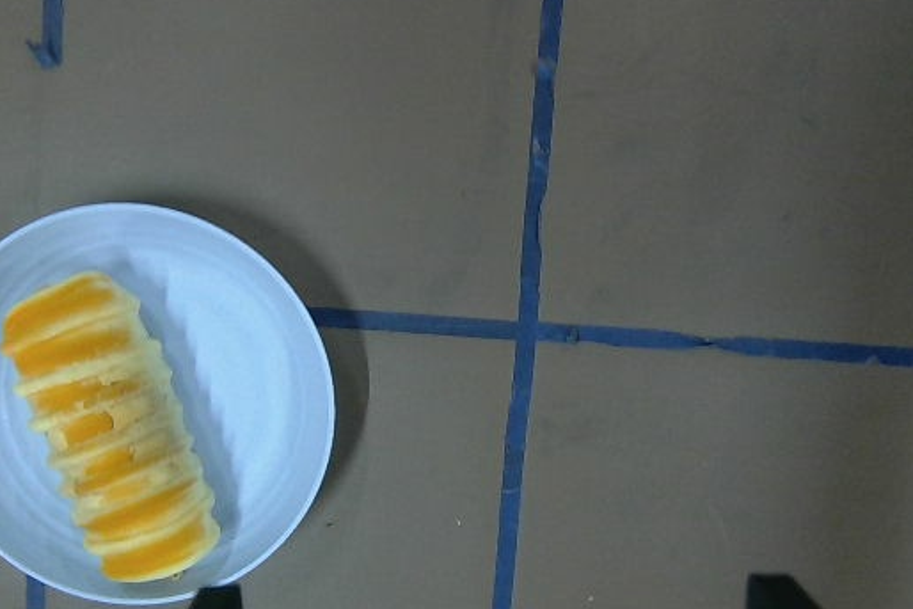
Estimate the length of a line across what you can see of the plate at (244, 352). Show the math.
Actual span ≈ 20.0 cm
Edges: (127, 205), (127, 602)
Span in the image = 602 - 205 = 397 px
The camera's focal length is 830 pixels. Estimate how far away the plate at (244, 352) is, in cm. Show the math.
Distance from the camera = focal length × actual span / span in the image = 830 × 20.0 / 397 = 41.8 cm
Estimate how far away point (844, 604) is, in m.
0.435
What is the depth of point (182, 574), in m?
0.416
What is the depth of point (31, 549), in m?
0.413
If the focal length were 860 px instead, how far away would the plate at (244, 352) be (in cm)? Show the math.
Distance from the camera = focal length × actual span / span in the image = 860 × 20.0 / 397 = 43.3 cm
